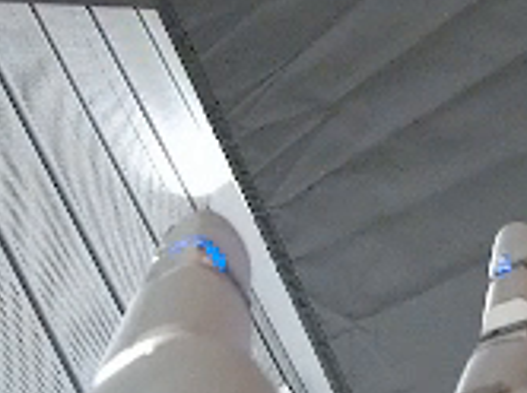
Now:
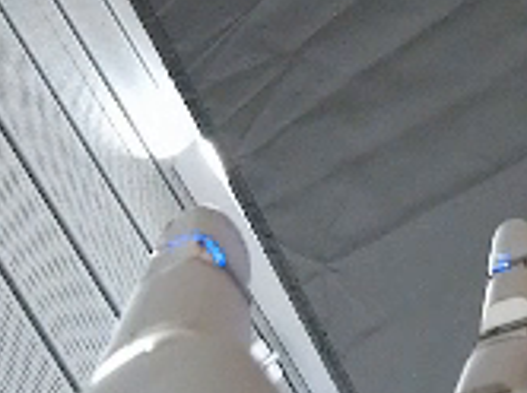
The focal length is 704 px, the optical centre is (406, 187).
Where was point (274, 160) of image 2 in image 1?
[308, 211]
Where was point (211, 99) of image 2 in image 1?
[248, 147]
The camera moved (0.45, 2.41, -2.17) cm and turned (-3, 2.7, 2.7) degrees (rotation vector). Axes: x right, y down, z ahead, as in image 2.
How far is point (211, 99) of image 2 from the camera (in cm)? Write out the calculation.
Match in image 1: (248, 147)
Lens distortion: small, but non-square pixels can throw off triangulation
Depth by eye ≈ 107.9 cm
